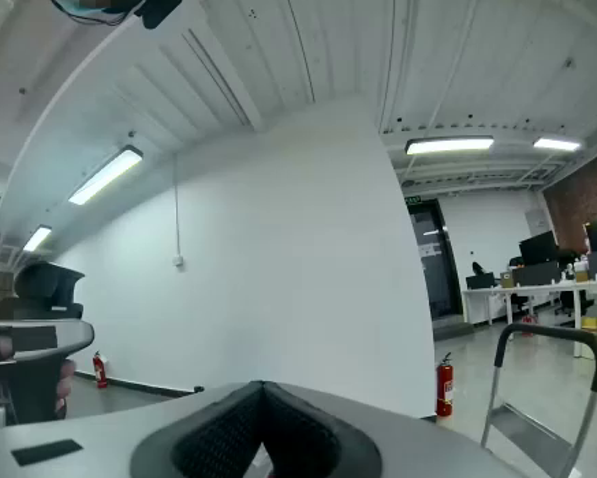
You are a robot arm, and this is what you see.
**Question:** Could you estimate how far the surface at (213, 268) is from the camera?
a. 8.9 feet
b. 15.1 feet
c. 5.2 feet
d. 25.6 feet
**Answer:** c

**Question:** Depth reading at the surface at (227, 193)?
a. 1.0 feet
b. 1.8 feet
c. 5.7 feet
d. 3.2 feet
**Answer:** c

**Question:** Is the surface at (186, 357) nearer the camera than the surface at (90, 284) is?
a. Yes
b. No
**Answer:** a

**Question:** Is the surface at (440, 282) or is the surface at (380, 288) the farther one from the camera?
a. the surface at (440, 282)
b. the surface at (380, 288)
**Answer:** a

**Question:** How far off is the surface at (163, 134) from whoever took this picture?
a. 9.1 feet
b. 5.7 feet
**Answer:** b

